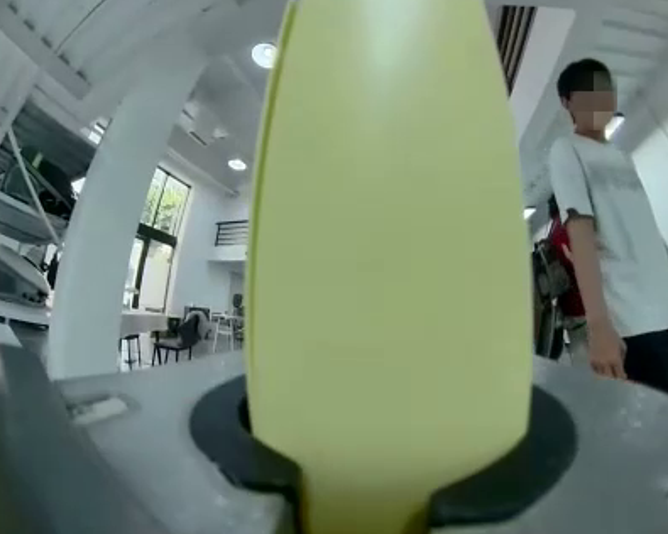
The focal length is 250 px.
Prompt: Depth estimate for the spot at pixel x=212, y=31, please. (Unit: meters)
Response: 1.097

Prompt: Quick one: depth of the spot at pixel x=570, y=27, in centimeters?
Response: 64.2

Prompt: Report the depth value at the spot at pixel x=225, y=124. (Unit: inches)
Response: 259.9

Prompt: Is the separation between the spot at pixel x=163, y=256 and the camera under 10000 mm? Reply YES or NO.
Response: YES.

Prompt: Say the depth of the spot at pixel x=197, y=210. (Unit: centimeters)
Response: 786.8

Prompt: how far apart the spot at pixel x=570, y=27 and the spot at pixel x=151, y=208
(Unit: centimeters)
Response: 907.4

